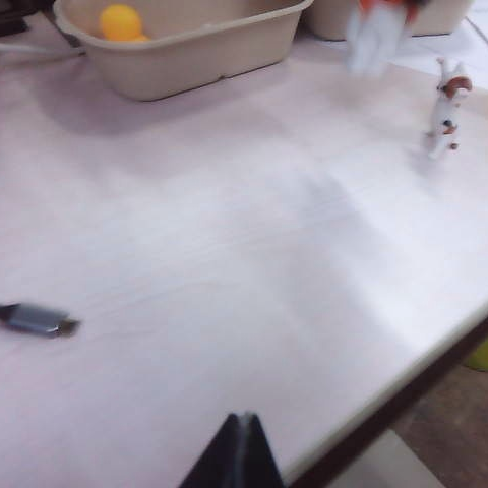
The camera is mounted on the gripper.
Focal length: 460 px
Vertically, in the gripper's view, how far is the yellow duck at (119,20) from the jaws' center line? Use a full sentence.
In the tool frame, the up-or-down offset from the tool line to the yellow duck at (119,20) is 2.3 in up.
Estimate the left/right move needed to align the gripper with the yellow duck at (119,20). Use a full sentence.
The off-center distance of the yellow duck at (119,20) from the gripper centerline is 4.5 in left.
